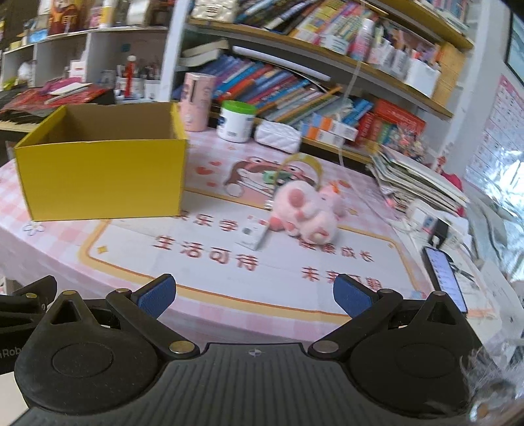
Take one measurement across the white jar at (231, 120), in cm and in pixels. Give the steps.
Physical size ≈ 9.1 cm
Edge pixels: (219, 118), (253, 125)
Apparent size = √((253 − 219)² + (125 − 118)²) = 35 px
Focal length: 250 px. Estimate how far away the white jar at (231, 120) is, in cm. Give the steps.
Depth = focal length × physical size / apparent size = 250 × 9.1 / 35 = 65.0 cm
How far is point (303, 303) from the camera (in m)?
0.274
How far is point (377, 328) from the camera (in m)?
0.065
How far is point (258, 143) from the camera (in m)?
0.670
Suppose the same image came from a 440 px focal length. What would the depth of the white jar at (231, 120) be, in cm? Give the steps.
Depth = focal length × physical size / apparent size = 440 × 9.1 / 35 = 114.4 cm
